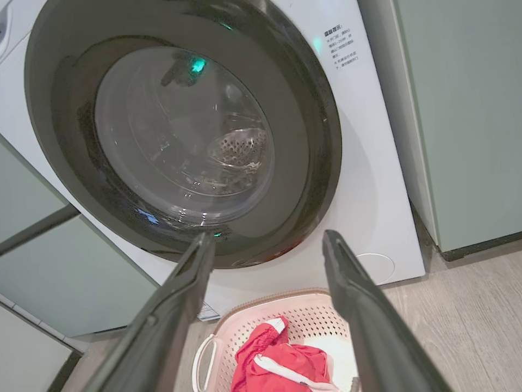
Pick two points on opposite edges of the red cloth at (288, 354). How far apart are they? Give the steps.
True size ≈ 17.7 cm
Opposite edges: (235, 354), (325, 354)
Size in pixels = 325 − 235 = 90 px
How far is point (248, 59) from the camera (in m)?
0.33
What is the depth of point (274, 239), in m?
0.48
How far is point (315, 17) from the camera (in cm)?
31.4
